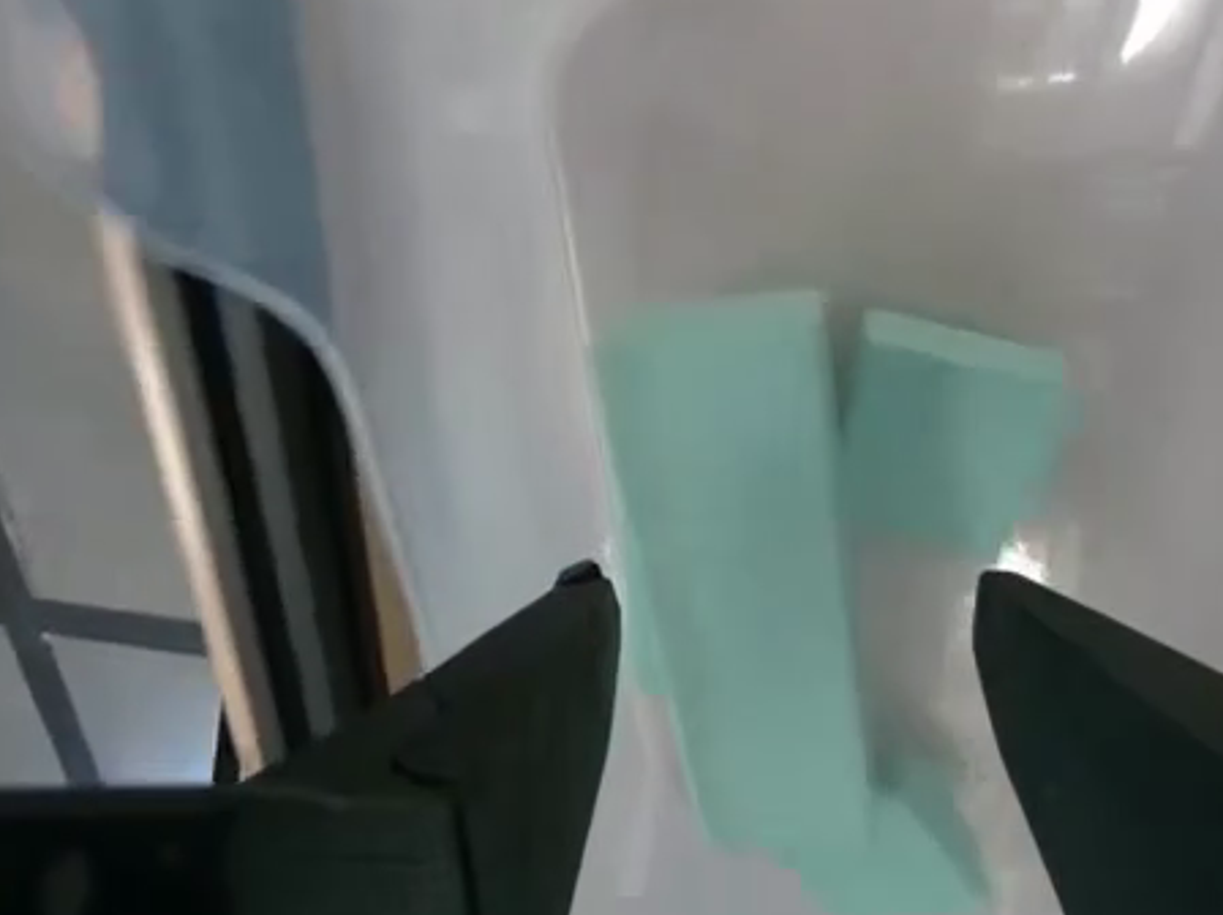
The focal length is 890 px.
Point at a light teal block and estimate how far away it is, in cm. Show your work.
Pixel: (960, 412)
Opposite edges: (928, 543), (974, 333)
Size in pixels = √((974 - 928)² + (543 - 333)²) = 215 px
Actual size ≈ 3.5 cm
Depth = focal length · actual size / size in pixels = 890 · 3.5 / 215 = 14.5 cm
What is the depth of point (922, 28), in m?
0.12
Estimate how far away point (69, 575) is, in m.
1.17
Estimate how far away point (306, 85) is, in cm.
13.6
